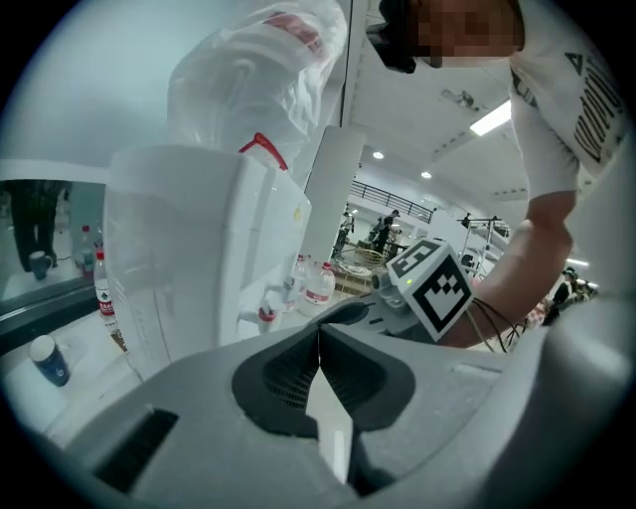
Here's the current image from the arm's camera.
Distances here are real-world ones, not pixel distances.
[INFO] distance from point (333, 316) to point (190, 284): 16.4 cm
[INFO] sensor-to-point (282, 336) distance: 8.5 cm
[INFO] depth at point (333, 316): 18.9 cm
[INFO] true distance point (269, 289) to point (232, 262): 22.4 cm
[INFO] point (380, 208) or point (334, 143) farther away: Point (380, 208)
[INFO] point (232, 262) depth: 9.8 cm
